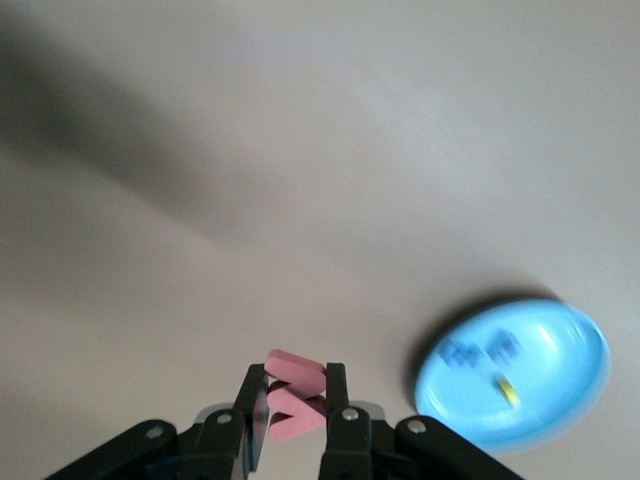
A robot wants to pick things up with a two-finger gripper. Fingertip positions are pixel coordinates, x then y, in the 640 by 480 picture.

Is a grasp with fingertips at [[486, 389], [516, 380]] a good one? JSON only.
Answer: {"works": true}

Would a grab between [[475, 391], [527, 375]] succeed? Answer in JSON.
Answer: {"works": true}

